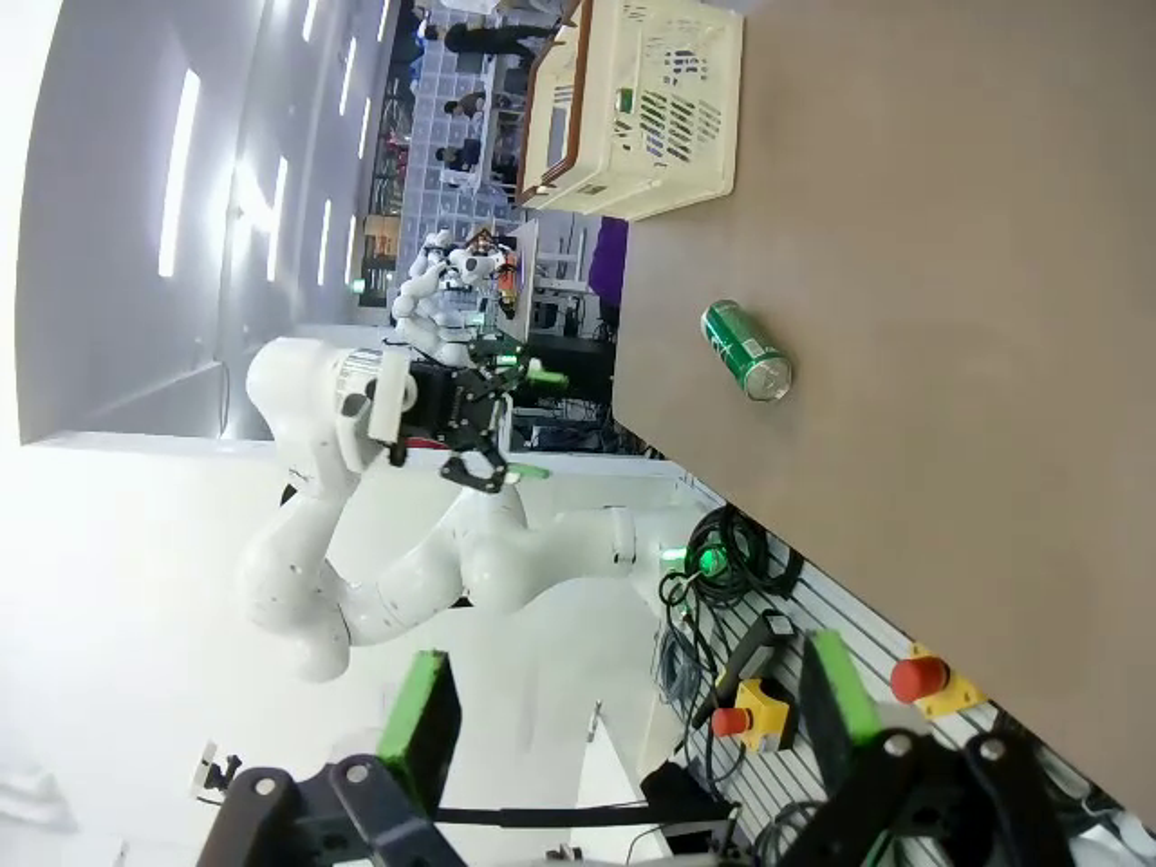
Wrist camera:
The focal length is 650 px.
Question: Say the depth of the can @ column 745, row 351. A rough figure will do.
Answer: It's roughly 61 centimetres from the lens.

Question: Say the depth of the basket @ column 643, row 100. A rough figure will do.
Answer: It's roughly 68 centimetres from the lens.

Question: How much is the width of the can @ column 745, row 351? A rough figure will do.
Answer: I'd say 5 centimetres.

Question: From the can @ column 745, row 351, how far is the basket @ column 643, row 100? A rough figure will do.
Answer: Around 33 centimetres, point to point.

